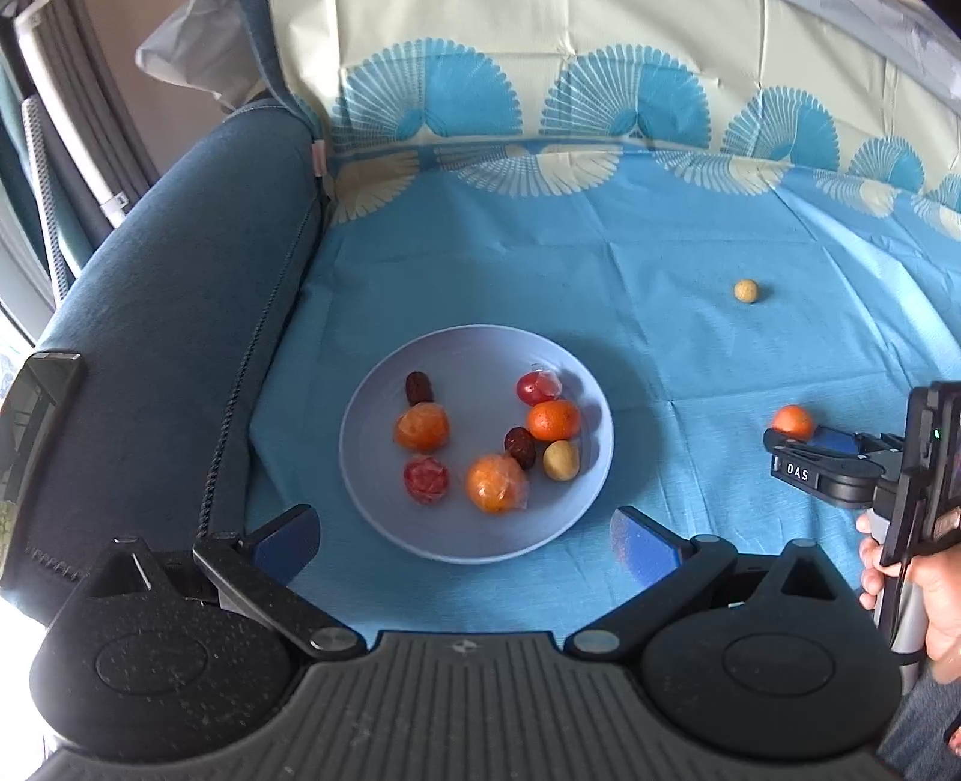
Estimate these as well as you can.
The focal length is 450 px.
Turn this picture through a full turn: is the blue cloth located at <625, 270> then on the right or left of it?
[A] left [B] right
[B] right
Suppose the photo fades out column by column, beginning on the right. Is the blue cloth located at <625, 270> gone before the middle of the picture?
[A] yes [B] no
[A] yes
